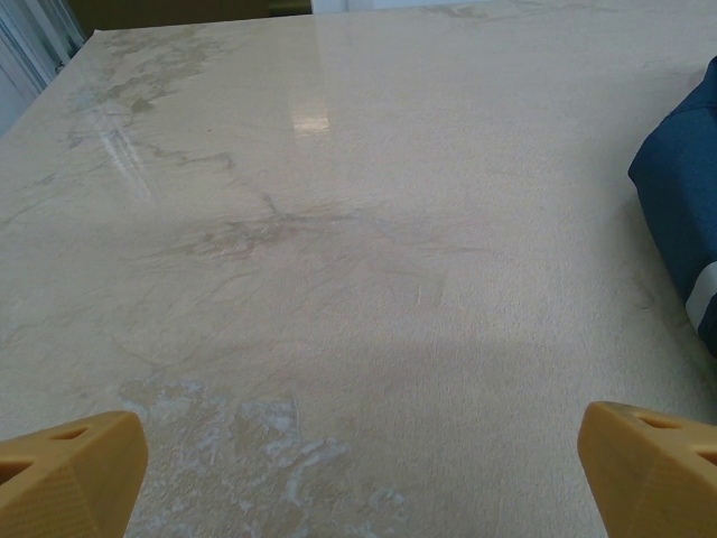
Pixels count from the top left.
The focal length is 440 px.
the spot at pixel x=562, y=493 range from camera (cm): 13.6
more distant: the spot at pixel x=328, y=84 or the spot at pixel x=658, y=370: spot at pixel x=328, y=84
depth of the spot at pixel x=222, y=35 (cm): 36.1
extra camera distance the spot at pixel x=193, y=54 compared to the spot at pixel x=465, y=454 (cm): 19.7
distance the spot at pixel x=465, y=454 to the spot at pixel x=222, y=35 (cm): 36.4
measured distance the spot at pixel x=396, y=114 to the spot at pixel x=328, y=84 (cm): 6.0
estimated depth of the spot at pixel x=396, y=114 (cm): 27.1
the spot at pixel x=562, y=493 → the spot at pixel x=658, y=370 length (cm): 6.0
